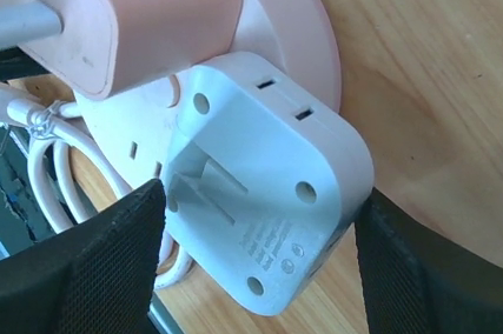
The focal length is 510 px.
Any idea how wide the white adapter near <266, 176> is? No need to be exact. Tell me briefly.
Probably around 5 centimetres.

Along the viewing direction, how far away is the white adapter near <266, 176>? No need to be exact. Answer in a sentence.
The white adapter near <266, 176> sits about 12 centimetres away.

